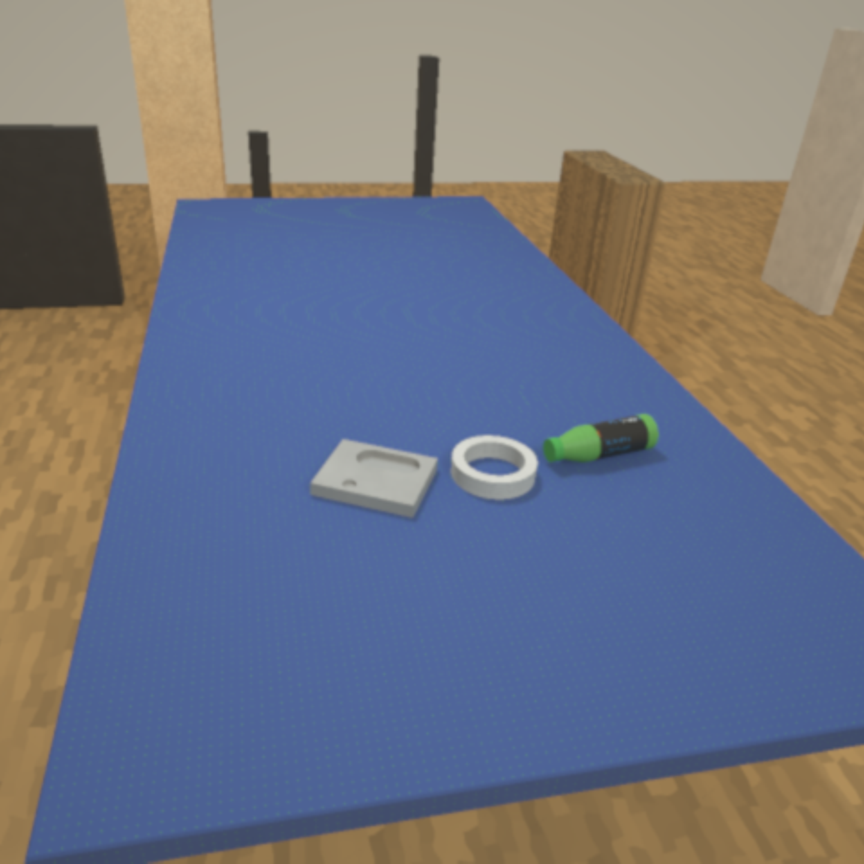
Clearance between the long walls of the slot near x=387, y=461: 4 centimeters
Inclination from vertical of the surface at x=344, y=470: 89°
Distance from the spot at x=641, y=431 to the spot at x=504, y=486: 21 centimeters
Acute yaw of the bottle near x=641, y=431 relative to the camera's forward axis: 65°
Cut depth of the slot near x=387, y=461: 1 centimeter
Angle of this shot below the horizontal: 31°
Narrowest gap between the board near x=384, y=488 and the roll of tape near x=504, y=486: 2 centimeters
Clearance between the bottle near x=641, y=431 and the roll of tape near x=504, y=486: 2 centimeters
